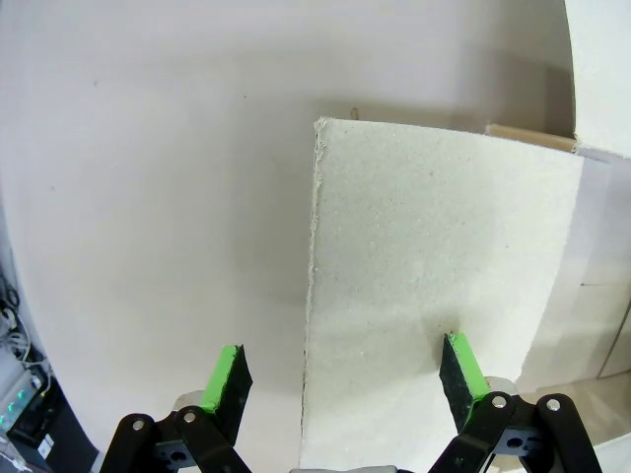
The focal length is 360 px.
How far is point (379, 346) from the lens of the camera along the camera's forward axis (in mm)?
135

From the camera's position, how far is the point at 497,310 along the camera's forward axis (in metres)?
0.138

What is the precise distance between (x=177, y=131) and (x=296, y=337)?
183mm

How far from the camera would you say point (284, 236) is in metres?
0.254

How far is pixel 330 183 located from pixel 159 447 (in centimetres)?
9.6

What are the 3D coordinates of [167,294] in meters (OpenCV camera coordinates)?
(-0.121, 0.043, 0.273)

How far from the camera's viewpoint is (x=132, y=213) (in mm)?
249

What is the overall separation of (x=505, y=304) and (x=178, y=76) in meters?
0.236

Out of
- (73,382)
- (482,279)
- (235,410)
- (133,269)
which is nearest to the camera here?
(235,410)

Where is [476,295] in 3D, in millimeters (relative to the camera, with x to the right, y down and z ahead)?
(65, 21, 133)

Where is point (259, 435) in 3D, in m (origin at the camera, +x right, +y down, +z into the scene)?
(-0.058, 0.202, 0.334)

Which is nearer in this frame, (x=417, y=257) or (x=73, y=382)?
(x=417, y=257)

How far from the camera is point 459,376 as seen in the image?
11.3cm

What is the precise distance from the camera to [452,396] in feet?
0.399

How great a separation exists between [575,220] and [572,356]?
15.7cm

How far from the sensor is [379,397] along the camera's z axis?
14.5 cm

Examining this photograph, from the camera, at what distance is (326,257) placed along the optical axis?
11.9 cm

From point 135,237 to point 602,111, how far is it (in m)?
0.317

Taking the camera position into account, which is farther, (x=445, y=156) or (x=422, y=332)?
(x=422, y=332)

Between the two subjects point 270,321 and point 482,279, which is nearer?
point 482,279

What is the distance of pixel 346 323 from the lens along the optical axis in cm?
12.9

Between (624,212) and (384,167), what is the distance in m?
0.289

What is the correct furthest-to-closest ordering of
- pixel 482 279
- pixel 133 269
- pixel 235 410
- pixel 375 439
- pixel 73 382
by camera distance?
pixel 73 382 → pixel 133 269 → pixel 375 439 → pixel 482 279 → pixel 235 410
